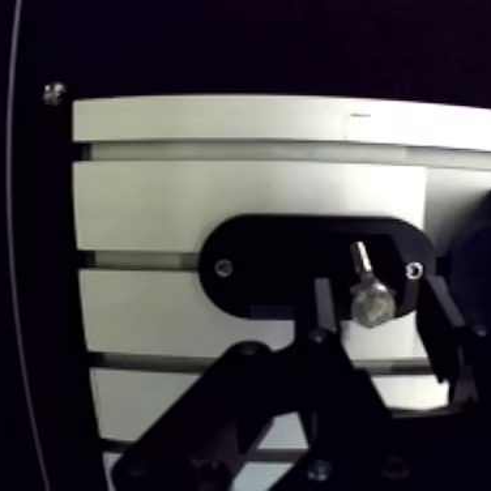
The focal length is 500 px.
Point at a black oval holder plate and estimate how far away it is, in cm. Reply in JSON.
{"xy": [282, 250], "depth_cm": 20.9}
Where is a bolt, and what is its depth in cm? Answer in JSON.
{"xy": [223, 265], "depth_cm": 21.0}
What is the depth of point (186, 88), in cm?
21.0
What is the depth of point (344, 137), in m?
0.214
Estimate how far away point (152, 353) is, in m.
0.229
